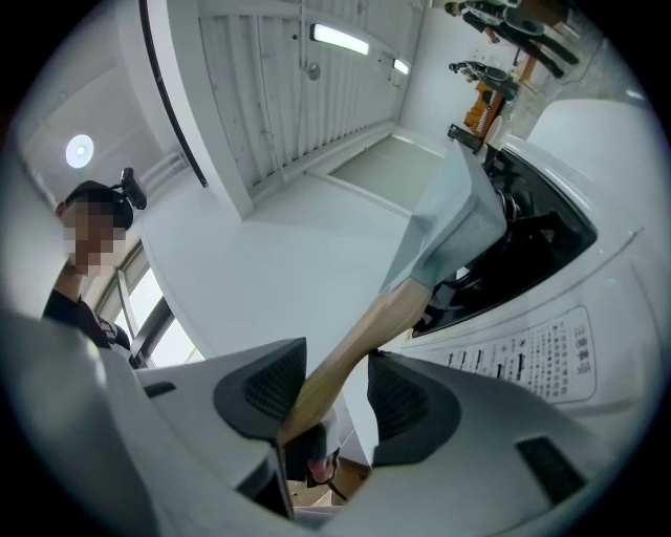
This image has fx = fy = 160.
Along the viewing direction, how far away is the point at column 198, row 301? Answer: Its depth is about 44.1 in.
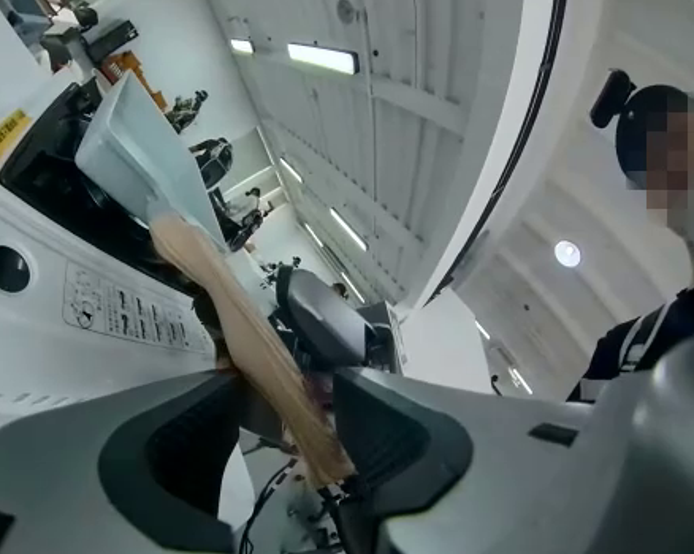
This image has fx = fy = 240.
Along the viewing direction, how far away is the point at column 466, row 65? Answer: Its depth is about 48.7 in.
